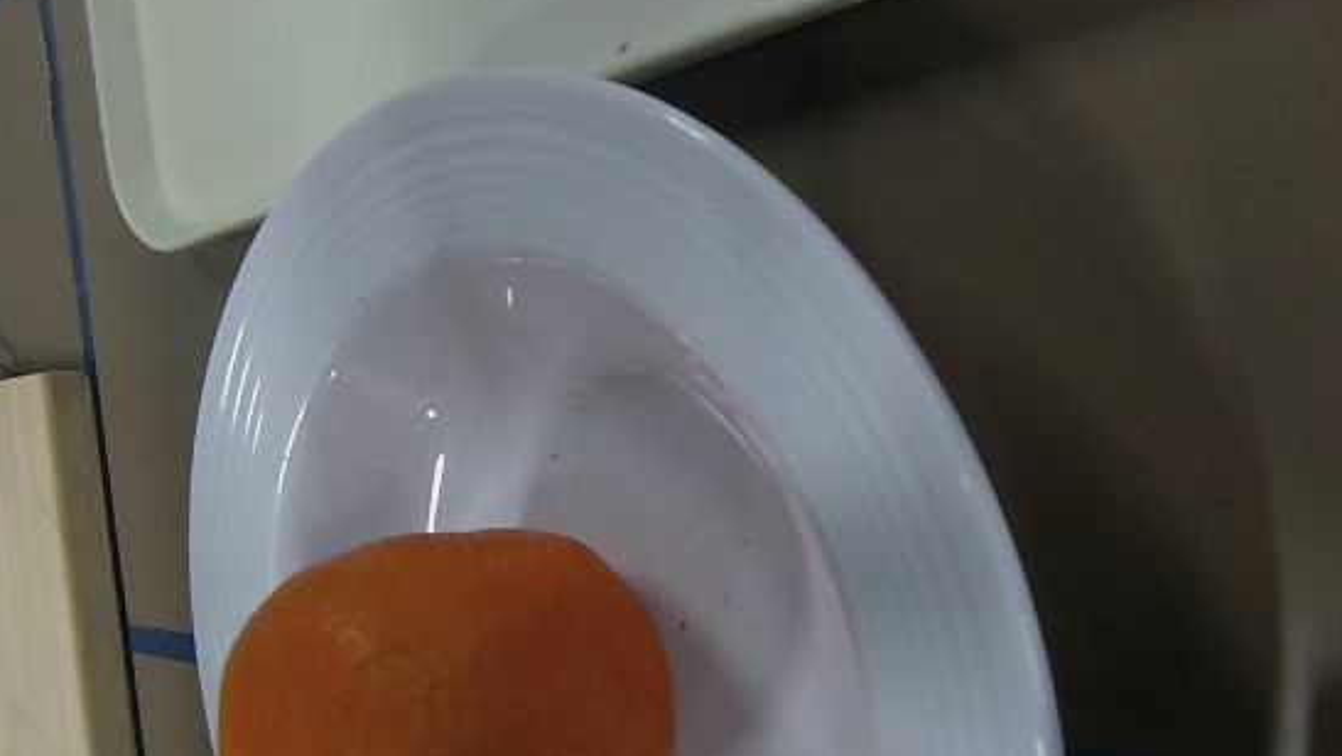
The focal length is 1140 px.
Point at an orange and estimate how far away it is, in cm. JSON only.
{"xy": [445, 722], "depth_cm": 16.9}
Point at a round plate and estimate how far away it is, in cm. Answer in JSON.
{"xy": [921, 565], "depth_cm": 14.9}
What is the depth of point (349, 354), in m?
0.240
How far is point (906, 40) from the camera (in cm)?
17.8
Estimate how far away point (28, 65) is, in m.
0.400
